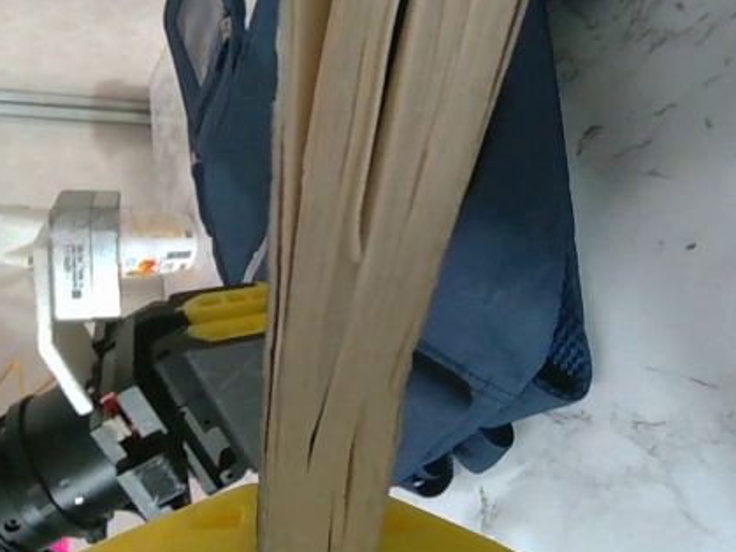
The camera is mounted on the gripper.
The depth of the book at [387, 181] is 0.05 m.
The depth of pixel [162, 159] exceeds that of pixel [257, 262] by 0.47 m.
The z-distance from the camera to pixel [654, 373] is 0.25 m.
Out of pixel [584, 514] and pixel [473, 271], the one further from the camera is pixel [584, 514].
